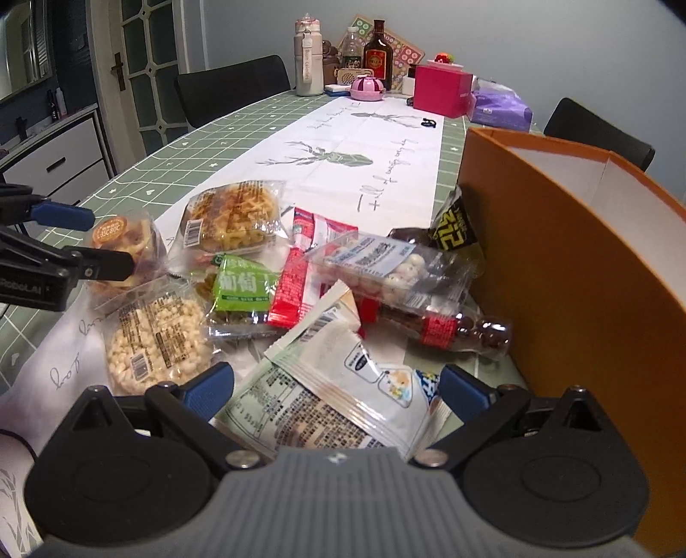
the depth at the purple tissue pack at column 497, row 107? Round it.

approximately 0.60 m

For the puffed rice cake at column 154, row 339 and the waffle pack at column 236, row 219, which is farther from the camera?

the waffle pack

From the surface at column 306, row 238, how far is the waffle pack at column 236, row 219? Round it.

approximately 0.06 m

